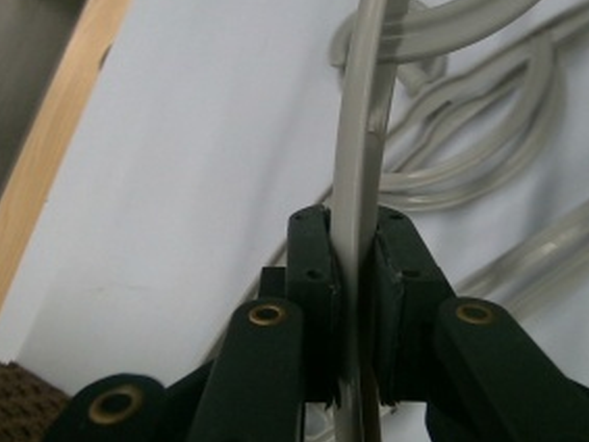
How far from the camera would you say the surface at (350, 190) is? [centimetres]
8.9 centimeters

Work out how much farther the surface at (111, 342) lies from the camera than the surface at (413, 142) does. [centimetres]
5.7 centimeters

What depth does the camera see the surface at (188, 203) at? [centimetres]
31.0 centimeters

